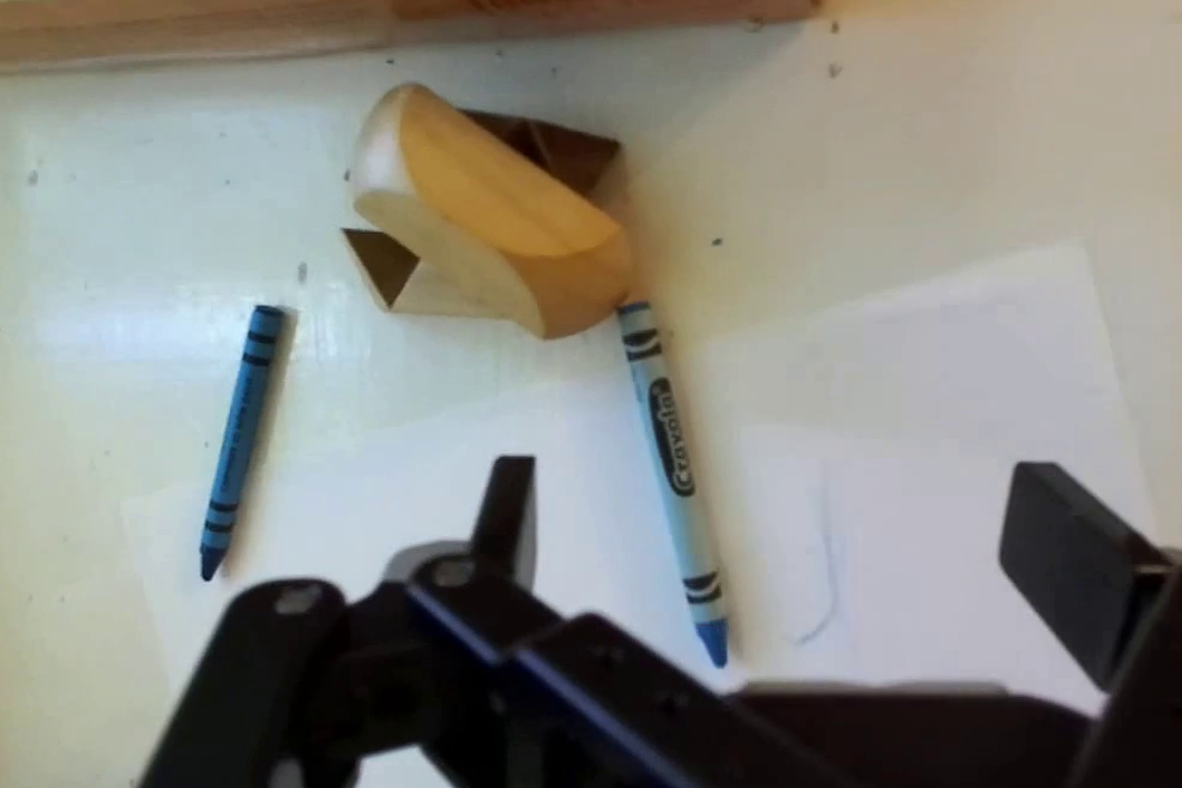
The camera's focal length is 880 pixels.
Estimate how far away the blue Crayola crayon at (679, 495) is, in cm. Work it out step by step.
Physical span ≈ 9.0 cm
Opposite edges: (632, 303), (722, 665)
Span in the image = √((722 - 632)² + (665 - 303)²) = 373 px
Distance from the camera = focal length × physical span / span in the image = 880 × 9.0 / 373 = 21.2 cm
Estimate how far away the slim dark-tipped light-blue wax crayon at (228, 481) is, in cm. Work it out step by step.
Physical span ≈ 8.5 cm
Opposite edges: (205, 580), (270, 307)
Span in the image = √((270 - 205)² + (580 - 307)²) = 281 px
Distance from the camera = focal length × physical span / span in the image = 880 × 8.5 / 281 = 26.6 cm
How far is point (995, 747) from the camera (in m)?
0.087
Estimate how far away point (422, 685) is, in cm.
11.5
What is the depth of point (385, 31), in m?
0.217
